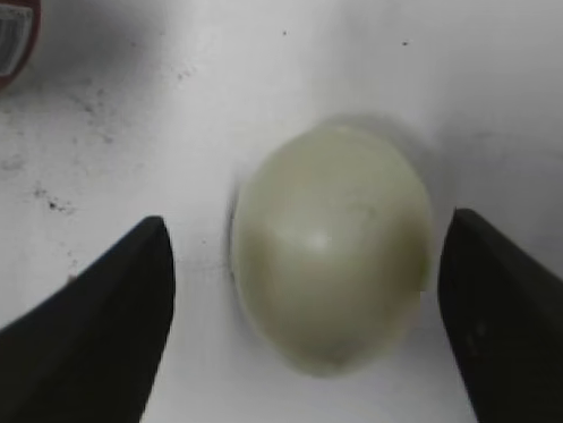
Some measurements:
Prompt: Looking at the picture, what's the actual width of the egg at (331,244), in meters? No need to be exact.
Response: 0.06 m or so.

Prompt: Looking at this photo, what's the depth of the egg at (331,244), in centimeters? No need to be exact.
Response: Close to 12 cm.

